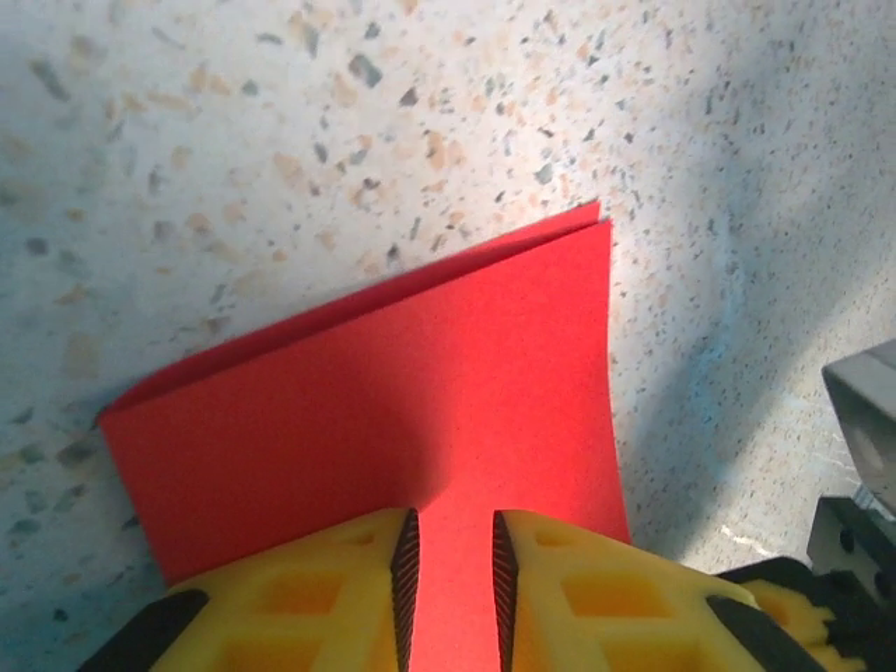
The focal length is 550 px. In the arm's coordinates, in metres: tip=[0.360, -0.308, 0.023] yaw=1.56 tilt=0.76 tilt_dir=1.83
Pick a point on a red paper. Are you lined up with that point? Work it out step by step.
Red paper: pixel (443, 391)
Where the gripper would land if it went straight down: (421, 511)
Offset right in the picture: about 0.005 m
Offset up in the picture: about 0.023 m
Picture right, in the arm's axes = (cos(yaw), sin(yaw)) = (cos(1.56), sin(1.56)) = (0.011, 1.000)
Picture up, in the arm's axes = (-sin(yaw), cos(yaw)) = (-1.000, 0.011)
Move = offset right * picture right + offset up * picture up = 0.005 * (0.011, 1.000) + 0.023 * (-1.000, 0.011) = (-0.023, 0.005) m
Target = tip + move = (0.360, -0.308) + (-0.023, 0.005) = (0.337, -0.303) m
Length of the move = sqrt((-0.023)^2 + 0.005^2) = 0.024 m
Lined up (within 0.02 m)? 0.024 >= 0.02, so no
